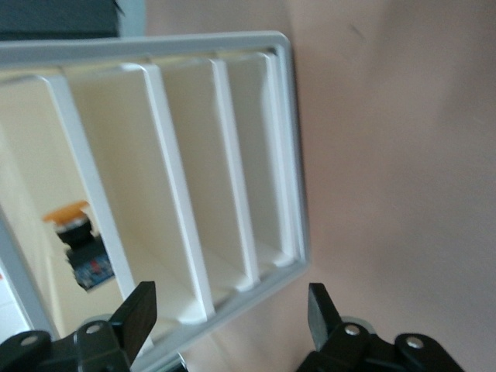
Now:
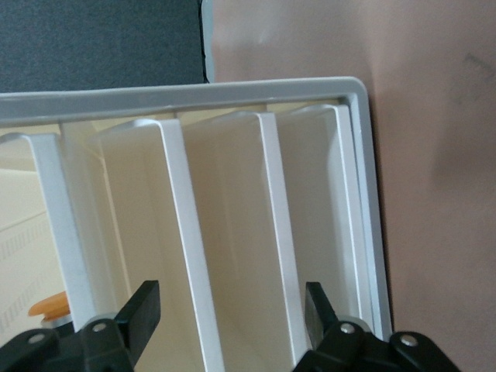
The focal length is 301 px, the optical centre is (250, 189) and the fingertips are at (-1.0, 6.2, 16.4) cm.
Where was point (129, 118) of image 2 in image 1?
[116, 63]
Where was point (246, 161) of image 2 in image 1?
[201, 99]
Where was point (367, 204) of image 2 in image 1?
[290, 134]
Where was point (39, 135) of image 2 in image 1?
[52, 76]
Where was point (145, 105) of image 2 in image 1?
[128, 53]
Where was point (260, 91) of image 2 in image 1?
[213, 42]
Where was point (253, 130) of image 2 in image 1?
[208, 75]
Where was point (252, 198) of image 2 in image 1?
[207, 128]
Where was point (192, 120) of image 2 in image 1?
[160, 64]
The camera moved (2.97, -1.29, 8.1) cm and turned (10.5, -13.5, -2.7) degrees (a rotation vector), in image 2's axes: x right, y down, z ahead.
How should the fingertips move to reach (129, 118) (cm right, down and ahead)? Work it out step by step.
Same point in image 1: (116, 63)
Lens distortion: small
With the camera's turn undone = (116, 63) rotated by (-10.5, 13.5, 2.7) degrees = (203, 126)
Shift in x = 203 - 129 = 74 px
Pixels from centre = 203 - 250 = -47 px
Depth = (focal length * move right - pixels from centre * move ahead) / shift = (301 * 2.97 - (-47) * 8.1) / 74 = (893.97 - (-380.7)) / 74 = 1274.67 / 74 = 17.2 cm
Right of the camera = (x - centre x) * depth / focal length = (129 - 250) * 17.2 / 301 = -6.9 cm
Down from the camera = (y - centre y) * depth / focal length = (118 - 189) * 17.2 / 301 = -4.1 cm
Offset = (right, down, depth) - fingertips = (-6.9, -4.1, 17.2) - (-1.0, 6.2, 16.4) = (-5.9, -10.3, 0.8) cm
Between the fingers? no
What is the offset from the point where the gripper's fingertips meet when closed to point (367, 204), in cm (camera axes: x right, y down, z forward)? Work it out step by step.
Same point in image 1: (290, 134)
Lens distortion: small, but the point shifts too little to triangulate reliably
Depth ≈ 23.9 cm
Right of the camera = (x - centre x) * depth / focal length = (367 - 250) * 23.9 / 301 = 9.3 cm
Down from the camera = (y - centre y) * depth / focal length = (204 - 189) * 23.9 / 301 = 1.2 cm
Offset = (right, down, depth) - fingertips = (9.3, 1.2, 23.9) - (-1.0, 6.2, 16.4) = (10.3, -5.0, 7.5) cm
Between the fingers? no
